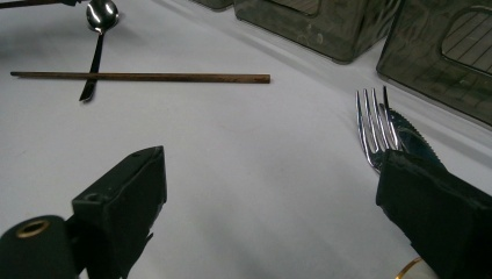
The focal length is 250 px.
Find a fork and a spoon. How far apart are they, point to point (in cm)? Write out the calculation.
Fork: pixel (378, 136), depth ≈ 16.2 cm
Spoon: pixel (101, 13), depth ≈ 29.8 cm
Difference across the image ≈ 29.7 cm
Depth difference = 29.8 − 16.2 = 13.6 cm
Straight-line distance = √(difference across the image² + depth difference²) = √(29.7² + 13.6²) = 32.7 cm
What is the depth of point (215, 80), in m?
0.21
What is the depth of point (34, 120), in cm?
20.8
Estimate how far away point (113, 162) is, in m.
0.17
